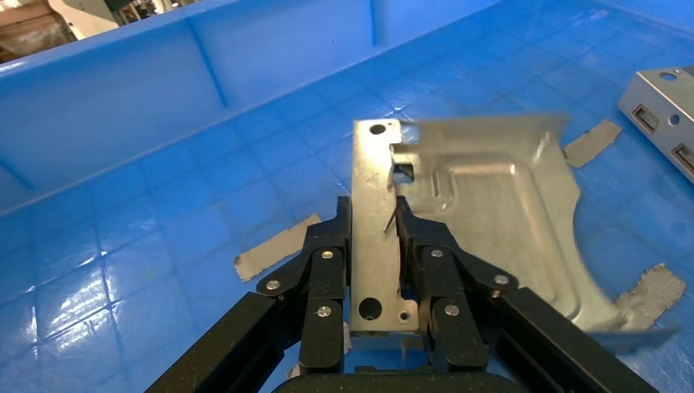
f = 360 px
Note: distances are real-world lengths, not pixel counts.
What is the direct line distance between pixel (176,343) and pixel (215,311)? 29 mm.
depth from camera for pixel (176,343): 226 mm.
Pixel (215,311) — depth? 237 mm.
